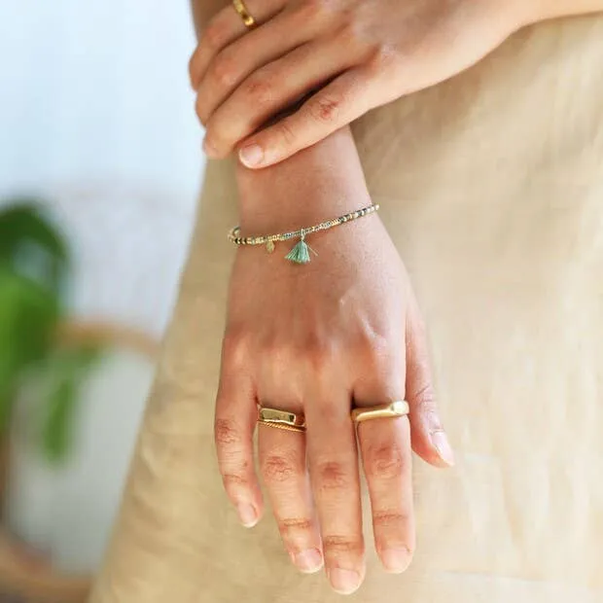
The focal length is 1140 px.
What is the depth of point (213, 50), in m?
0.48
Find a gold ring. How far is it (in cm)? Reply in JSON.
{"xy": [381, 411], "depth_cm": 41.2}
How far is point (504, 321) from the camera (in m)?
0.47
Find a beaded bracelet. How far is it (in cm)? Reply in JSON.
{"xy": [301, 232], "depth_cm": 44.0}
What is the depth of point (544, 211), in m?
0.47
